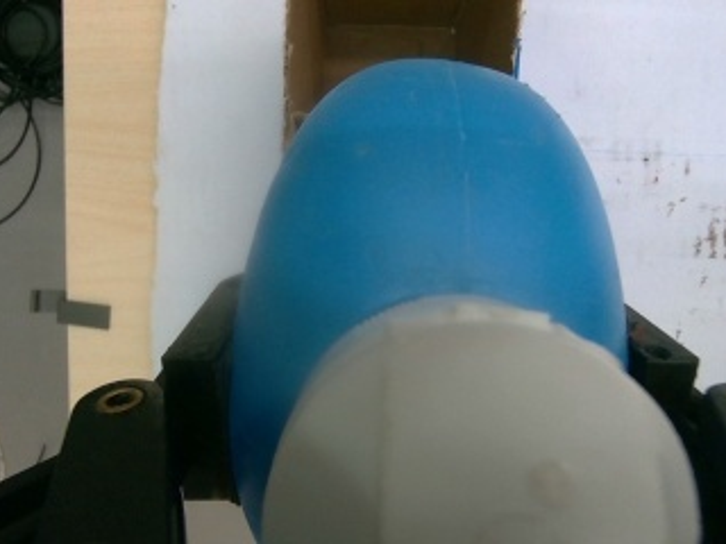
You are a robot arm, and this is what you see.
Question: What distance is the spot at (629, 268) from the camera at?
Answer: About 380 mm from the camera.

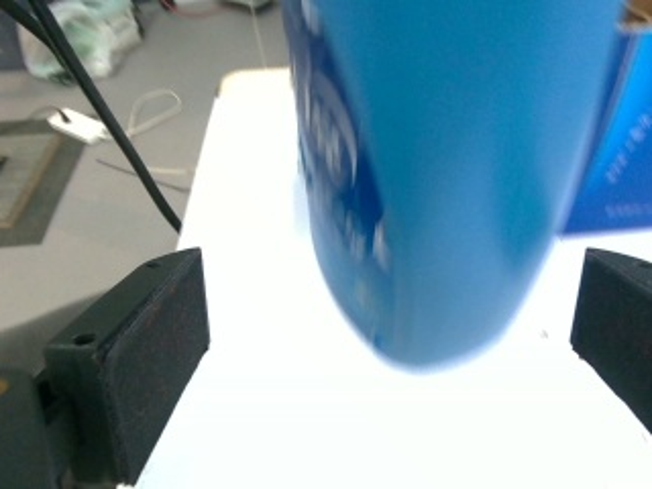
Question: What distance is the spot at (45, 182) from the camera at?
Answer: About 1480 mm from the camera.

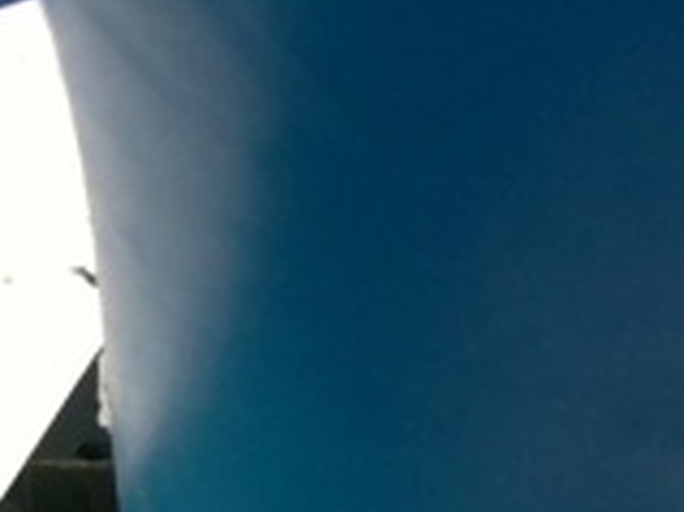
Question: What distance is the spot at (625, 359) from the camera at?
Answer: About 45 mm from the camera.

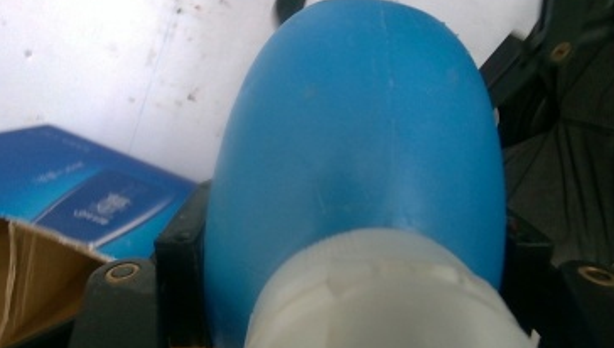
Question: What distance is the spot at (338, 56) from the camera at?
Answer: About 65 mm from the camera.

